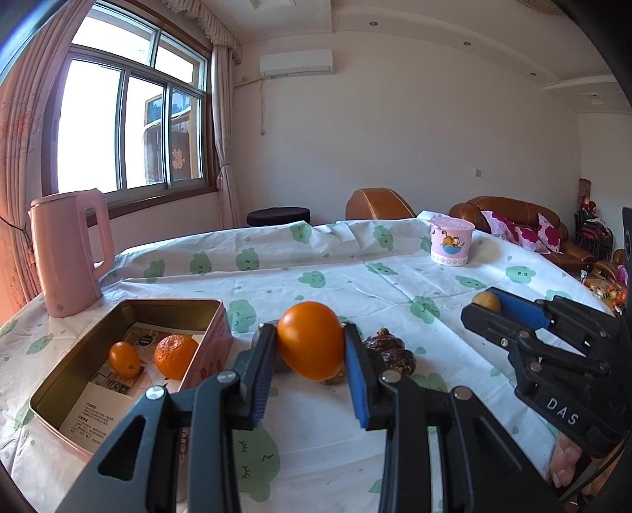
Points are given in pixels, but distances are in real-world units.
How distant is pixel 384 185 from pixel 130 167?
2345mm

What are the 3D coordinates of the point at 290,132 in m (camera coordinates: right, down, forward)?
(-0.198, -1.460, 2.261)

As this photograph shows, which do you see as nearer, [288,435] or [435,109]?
[288,435]

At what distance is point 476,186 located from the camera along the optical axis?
2243 millimetres

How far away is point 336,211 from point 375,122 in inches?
42.58

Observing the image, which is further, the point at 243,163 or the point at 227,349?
the point at 243,163

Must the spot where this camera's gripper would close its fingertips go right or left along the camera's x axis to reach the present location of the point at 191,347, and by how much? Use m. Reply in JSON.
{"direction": "left", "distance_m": 0.105}

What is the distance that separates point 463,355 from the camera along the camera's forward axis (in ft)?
0.653

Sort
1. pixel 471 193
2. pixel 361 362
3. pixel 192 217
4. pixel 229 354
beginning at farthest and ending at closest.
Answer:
pixel 471 193
pixel 192 217
pixel 229 354
pixel 361 362

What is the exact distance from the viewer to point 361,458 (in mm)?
121

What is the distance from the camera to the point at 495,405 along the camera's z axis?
0.134 m

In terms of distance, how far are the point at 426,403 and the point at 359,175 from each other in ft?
8.457

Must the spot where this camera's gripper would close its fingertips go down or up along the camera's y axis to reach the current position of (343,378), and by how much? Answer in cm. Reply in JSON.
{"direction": "down", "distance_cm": 5.6}

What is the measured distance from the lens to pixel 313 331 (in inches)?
4.20

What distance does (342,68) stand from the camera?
1.928m

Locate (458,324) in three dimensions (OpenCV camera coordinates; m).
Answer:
(0.184, 0.067, 0.251)

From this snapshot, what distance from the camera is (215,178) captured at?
217.9 centimetres

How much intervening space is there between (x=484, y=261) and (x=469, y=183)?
2.571 m

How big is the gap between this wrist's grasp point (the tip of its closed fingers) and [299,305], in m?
0.022

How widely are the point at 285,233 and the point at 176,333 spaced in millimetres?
295

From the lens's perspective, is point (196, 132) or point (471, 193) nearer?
point (196, 132)

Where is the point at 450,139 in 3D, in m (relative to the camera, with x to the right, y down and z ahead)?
(1.600, -1.480, 2.089)

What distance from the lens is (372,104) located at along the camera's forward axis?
206.7cm

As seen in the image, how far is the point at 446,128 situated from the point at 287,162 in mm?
1869

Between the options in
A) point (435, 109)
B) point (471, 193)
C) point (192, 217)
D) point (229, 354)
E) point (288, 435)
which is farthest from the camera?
point (471, 193)

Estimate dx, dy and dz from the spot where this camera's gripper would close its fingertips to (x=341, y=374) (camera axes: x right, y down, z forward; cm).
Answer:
(2.6, 5.1, 5.2)

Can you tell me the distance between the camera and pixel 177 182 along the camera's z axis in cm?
167.9
